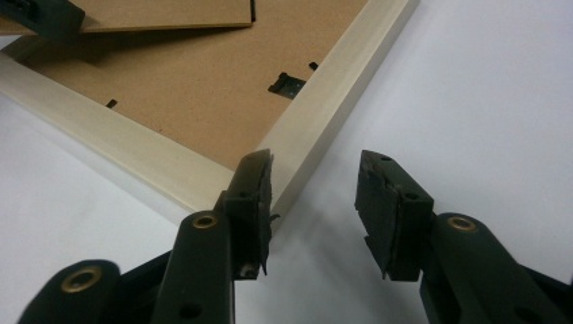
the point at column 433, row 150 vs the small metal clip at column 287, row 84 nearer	The point at column 433, row 150.
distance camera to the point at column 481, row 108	14.5cm.
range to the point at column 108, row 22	17.9cm.
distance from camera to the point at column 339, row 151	14.5cm.
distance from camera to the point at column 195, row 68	17.8cm.
